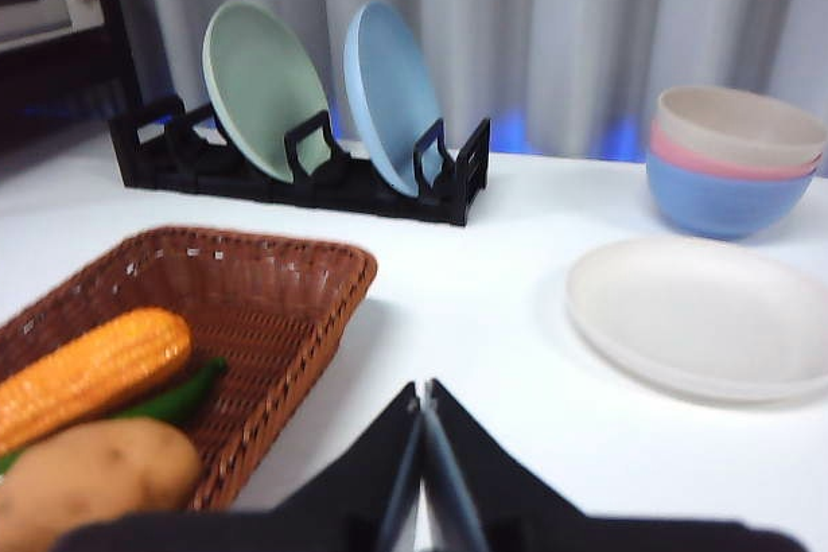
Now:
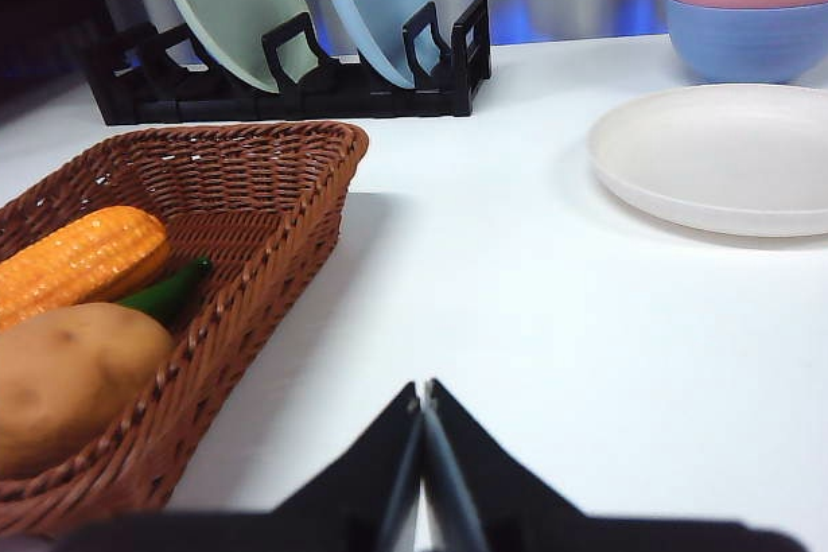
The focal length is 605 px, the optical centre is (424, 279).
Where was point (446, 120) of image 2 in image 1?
[443, 227]
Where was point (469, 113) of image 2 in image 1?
[464, 224]
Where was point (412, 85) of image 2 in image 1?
[415, 194]
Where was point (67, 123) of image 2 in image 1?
[87, 178]
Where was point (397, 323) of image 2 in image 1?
hidden
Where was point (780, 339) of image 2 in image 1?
[710, 499]
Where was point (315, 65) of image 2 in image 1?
[328, 157]
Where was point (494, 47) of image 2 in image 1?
[491, 158]
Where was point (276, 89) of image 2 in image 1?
[291, 179]
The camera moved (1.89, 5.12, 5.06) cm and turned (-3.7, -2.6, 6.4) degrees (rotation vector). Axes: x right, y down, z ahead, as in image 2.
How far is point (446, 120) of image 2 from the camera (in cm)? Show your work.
In image 1: (443, 227)
Lens distortion: small
Without the rotation = (443, 227) rotated by (3.7, 2.6, -6.4) degrees = (463, 184)
Shift in y = 184 - 120 = 64 px
Pixels from centre = 184 - 279 = -95 px
Depth = (focal length × move down - pixels from centre × move ahead) / shift = (605 × 5.12 - (-95) × 5.06) / 64 = (3097.6 - (-480.7)) / 64 = 3578.3 / 64 = 55.9 cm
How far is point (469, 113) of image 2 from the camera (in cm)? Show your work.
In image 1: (464, 224)
Lens distortion: small
Without the rotation = (464, 224) rotated by (3.7, 2.6, -6.4) degrees = (483, 178)
Shift in y = 178 - 113 = 65 px
Pixels from centre = 178 - 279 = -101 px
Depth = (focal length × move down - pixels from centre × move ahead) / shift = (605 × 5.12 - (-101) × 5.06) / 65 = (3097.6 - (-511.06)) / 65 = 3608.66 / 65 = 55.5 cm
